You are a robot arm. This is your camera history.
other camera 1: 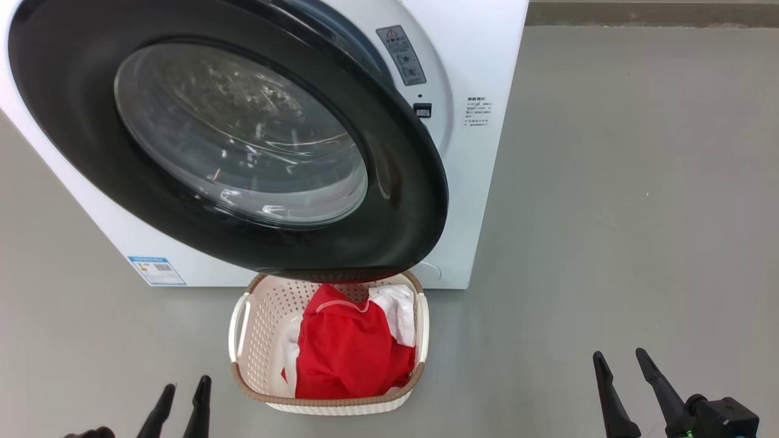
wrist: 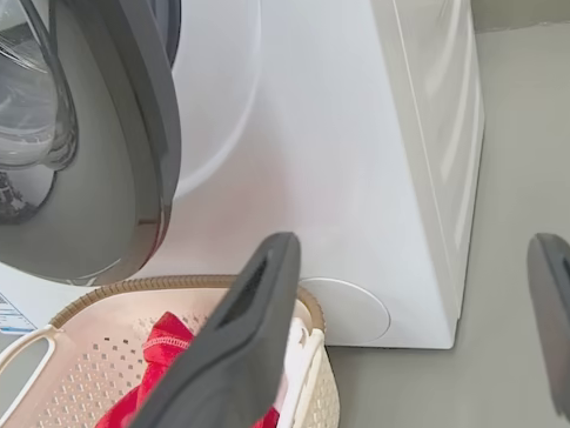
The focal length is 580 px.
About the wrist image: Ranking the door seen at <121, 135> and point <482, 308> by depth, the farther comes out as point <482, 308>.
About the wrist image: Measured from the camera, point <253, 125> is 451 millimetres away.
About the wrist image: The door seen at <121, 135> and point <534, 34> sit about 948 millimetres from each other.
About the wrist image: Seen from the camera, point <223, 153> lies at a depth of 486 millimetres.
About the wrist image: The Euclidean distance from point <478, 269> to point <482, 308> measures 58 millimetres.
